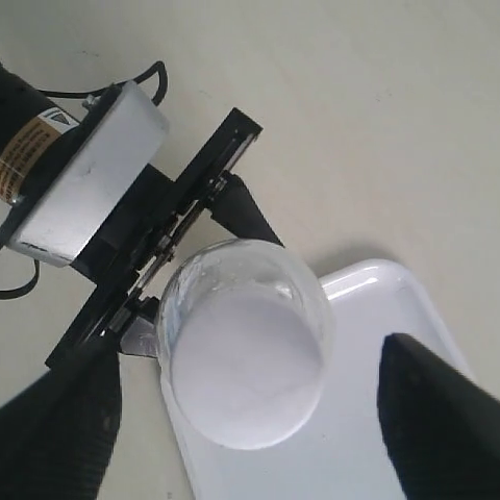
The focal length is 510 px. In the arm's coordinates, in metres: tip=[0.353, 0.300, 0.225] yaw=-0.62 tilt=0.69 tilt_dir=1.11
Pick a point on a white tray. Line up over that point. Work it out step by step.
White tray: pixel (335, 460)
Going straight down, the gripper lands at: (254, 376)
Gap right in the image ≈ 0.032 m
Gap up in the image ≈ -0.040 m
Image right, in the arm's axes = (cos(yaw), sin(yaw)) = (cos(-0.62), sin(-0.62)) = (0.814, -0.581)
Image up, in the arm's axes = (-sin(yaw), cos(yaw)) = (0.581, 0.814)
Move = gap right · image right + gap up · image up = 0.032 · (0.814, -0.581) + (-0.040) · (0.581, 0.814) = (0.003, -0.051) m
New position = tip + move = (0.353, 0.300) + (0.003, -0.051) = (0.356, 0.249) m
Length of the move = √(0.003² + (-0.051)²) = 0.051 m
Already lined up (within 0.02 m)? 0.051 ≥ 0.02, so no
